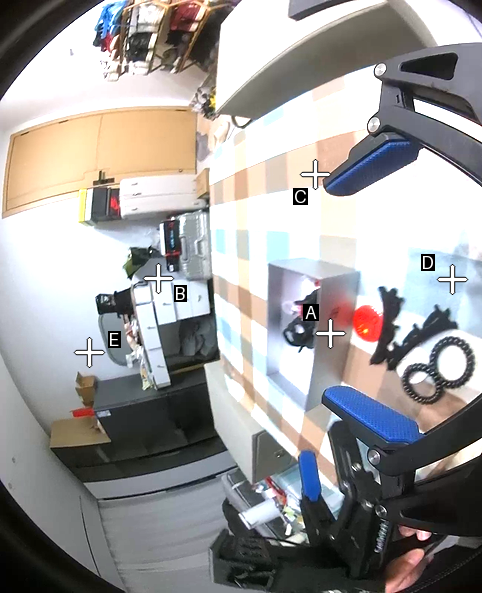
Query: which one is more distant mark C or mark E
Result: mark E
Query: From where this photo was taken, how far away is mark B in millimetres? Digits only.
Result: 1832
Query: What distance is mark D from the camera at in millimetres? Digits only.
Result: 144
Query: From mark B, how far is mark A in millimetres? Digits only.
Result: 1852
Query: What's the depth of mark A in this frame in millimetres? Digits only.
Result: 236
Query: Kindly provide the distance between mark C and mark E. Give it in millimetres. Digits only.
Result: 2479
